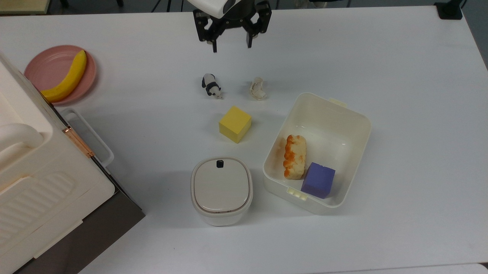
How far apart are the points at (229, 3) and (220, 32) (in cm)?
13.2
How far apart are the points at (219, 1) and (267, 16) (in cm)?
15.9
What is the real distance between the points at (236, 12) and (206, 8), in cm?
8.2
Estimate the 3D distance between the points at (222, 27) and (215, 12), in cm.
13.2
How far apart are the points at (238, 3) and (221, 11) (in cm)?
6.1
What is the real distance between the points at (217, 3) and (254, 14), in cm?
14.1
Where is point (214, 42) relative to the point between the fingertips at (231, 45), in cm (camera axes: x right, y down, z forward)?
-3.3, 0.5, -3.8
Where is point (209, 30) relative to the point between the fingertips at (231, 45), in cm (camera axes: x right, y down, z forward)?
-4.1, -1.5, -4.9
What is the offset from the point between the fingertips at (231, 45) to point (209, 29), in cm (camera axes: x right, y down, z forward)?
-4.2, -1.6, -4.9
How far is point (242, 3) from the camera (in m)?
0.55
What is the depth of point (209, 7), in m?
0.49
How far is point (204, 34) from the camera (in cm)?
64.0
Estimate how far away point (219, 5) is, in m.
0.49
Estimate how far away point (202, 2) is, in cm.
49.4
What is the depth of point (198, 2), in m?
0.50
